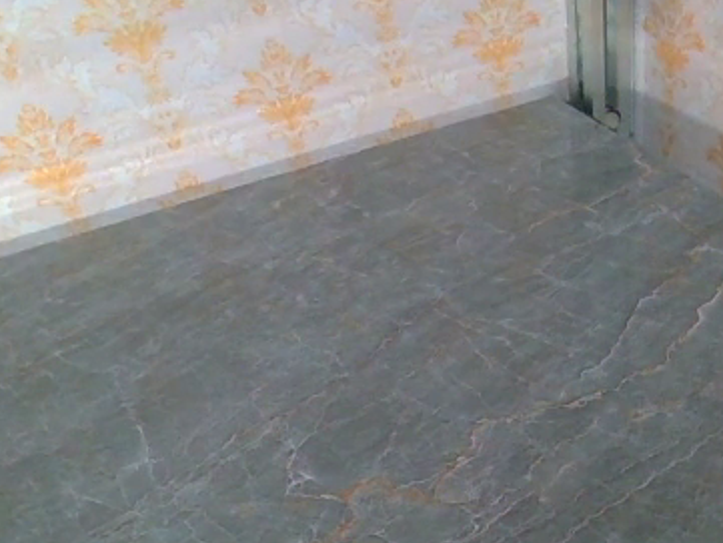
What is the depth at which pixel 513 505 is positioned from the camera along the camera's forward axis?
229mm

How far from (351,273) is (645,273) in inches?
5.09

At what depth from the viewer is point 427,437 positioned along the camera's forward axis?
0.856ft

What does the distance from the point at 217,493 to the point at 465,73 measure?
349 millimetres

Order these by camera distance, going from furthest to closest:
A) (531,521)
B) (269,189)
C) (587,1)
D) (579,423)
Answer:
1. (587,1)
2. (269,189)
3. (579,423)
4. (531,521)

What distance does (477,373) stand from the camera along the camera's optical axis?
28.4 cm

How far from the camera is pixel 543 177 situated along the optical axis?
0.406m

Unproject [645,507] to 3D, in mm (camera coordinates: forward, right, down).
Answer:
(219, 83, 69)

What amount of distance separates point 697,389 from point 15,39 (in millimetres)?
389

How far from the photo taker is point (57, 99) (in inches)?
18.06

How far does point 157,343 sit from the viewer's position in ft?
1.122

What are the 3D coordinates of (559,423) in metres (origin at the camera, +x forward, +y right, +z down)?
(0.254, 0.066, 0.051)

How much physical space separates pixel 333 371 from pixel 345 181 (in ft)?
0.563

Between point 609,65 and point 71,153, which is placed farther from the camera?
point 609,65

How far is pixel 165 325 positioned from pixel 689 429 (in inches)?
8.83

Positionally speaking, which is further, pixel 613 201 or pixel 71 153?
pixel 71 153

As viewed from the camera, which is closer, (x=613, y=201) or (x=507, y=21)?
(x=613, y=201)

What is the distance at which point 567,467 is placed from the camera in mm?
237

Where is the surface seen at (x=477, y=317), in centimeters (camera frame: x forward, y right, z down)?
(31.3, 4.7, 1.9)

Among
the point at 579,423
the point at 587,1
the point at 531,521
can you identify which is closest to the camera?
the point at 531,521

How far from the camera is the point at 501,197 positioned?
1.303ft

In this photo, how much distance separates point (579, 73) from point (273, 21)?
0.203 metres

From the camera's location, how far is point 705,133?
46.1 centimetres
